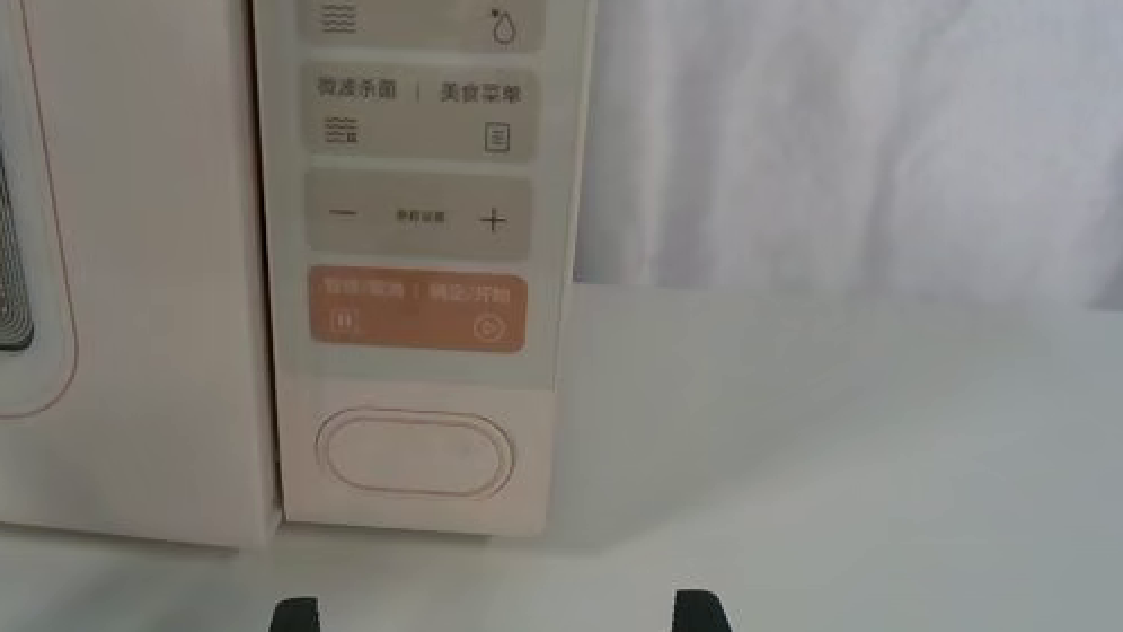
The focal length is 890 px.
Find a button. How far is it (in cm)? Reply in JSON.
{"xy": [427, 454], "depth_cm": 26.0}
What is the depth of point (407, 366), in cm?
24.7
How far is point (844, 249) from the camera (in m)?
0.56
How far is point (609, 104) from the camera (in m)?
0.53
